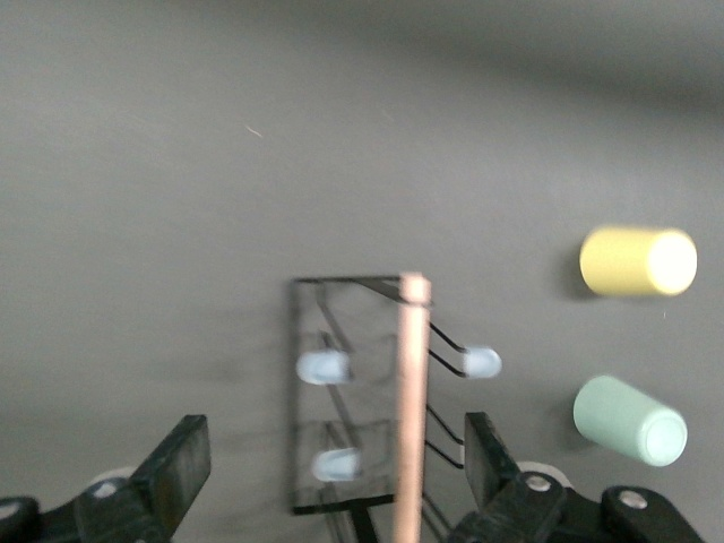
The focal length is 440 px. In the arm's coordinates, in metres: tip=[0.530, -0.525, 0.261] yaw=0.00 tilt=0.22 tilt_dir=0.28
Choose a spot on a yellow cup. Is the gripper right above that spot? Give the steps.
Yellow cup: pixel (627, 260)
Where the gripper would land: (298, 334)
Gap right in the picture ~ 0.316 m
Gap up in the picture ~ 0.064 m
Picture right, in the arm's axes = (cos(yaw), sin(yaw)) = (cos(0.00), sin(0.00)) = (1.000, 0.000)
Picture up, in the arm's axes = (-sin(yaw), cos(yaw)) = (0.000, 1.000)
Move = gap right * picture right + gap up * picture up = 0.316 * (1.000, 0.000) + 0.064 * (0.000, 1.000) = (0.316, 0.064) m
Target = tip + move = (0.530, -0.525) + (0.316, 0.064) = (0.846, -0.461) m
Length of the move = sqrt(0.316**2 + 0.064**2) = 0.322 m
Lined up (within 0.02 m)? 0.322 >= 0.02, so no
